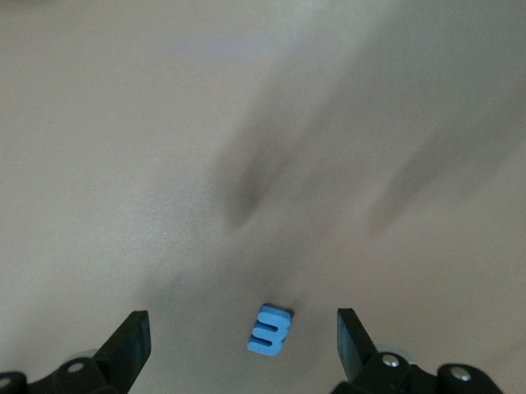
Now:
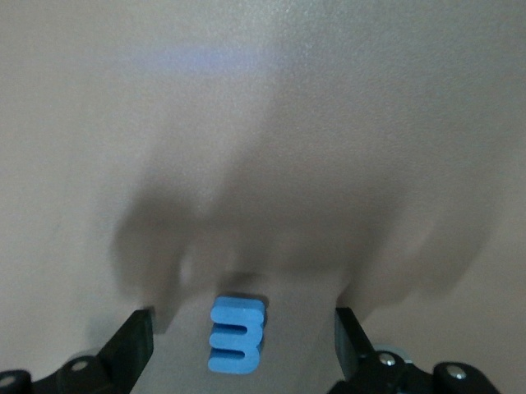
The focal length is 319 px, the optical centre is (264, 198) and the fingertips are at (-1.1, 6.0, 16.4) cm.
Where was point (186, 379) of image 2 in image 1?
[231, 352]
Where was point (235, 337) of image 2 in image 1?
[269, 332]
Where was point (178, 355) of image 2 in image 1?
[228, 337]
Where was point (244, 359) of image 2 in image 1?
[271, 347]
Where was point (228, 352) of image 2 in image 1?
[262, 340]
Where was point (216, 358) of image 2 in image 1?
[254, 342]
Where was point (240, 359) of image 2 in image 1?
[269, 346]
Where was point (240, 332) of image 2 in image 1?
[273, 329]
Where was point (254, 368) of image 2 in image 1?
[277, 353]
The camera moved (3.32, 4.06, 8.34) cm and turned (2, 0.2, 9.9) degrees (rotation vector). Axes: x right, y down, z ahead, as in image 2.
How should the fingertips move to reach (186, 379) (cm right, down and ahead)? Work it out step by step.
Match in image 1: (231, 352)
Lens distortion: small
Corrected for the turn = (231, 352) rotated by (-2, -0.2, -9.9) degrees = (258, 370)
Parallax in x = 258 - 186 = 72 px
Pixels from centre = 258 - 264 = -6 px
Depth = (focal length * move right - pixels from centre * move ahead) / parallax = (319 * 3.32 - (-6) * 8.34) / 72 = (1059.08 - (-50.04)) / 72 = 1109.12 / 72 = 15.4 cm
Right of the camera ~ -3.8 cm
Down from the camera ~ 8.9 cm
From the fingertips = (right, down, depth) - fingertips = (-3.8, 8.9, 15.4) - (-1.1, 6.0, 16.4) = (-2.7, 2.9, -1.0) cm
If I closed now, would that point be between the fingertips? no
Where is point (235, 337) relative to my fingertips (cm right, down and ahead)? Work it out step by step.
Match in image 1: (269, 332)
Lens distortion: small
Corrected for the turn = (269, 332) rotated by (-2, -0.2, -9.9) degrees = (292, 342)
Parallax in x = 292 - 235 = 57 px
Pixels from centre = 292 - 264 = 28 px
Depth = (focal length * move right - pixels from centre * move ahead) / parallax = (319 * 3.32 - 28 * 8.34) / 57 = (1059.08 - 233.52) / 57 = 825.56 / 57 = 14.5 cm
Right of the camera = (x - centre x) * depth / focal length = (235 - 264) * 14.5 / 319 = -1.3 cm
Down from the camera = (y - centre y) * depth / focal length = (337 - 198) * 14.5 / 319 = 6.3 cm
From the fingertips = (right, down, depth) - fingertips = (-1.3, 6.3, 14.5) - (-1.1, 6.0, 16.4) = (-0.2, 0.3, -1.9) cm
If I closed now, would that point be between the fingertips? yes
